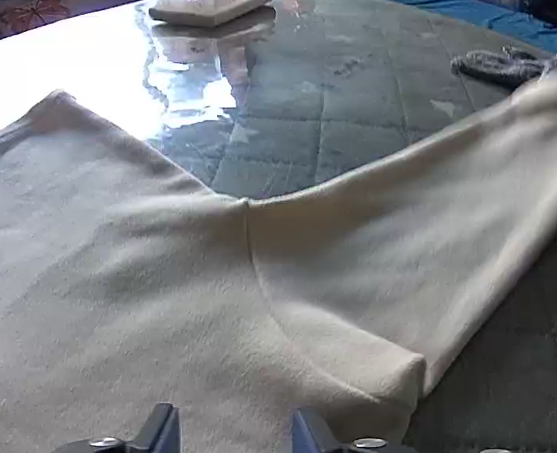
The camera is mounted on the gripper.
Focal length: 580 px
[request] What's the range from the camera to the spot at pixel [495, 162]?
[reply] 27.7 cm
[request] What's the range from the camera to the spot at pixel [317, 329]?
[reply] 19.7 cm
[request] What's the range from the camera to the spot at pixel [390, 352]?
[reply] 18.4 cm
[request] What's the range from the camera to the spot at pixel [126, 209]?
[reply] 26.7 cm
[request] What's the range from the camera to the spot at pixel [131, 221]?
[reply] 26.0 cm
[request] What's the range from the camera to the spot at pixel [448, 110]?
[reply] 37.6 cm
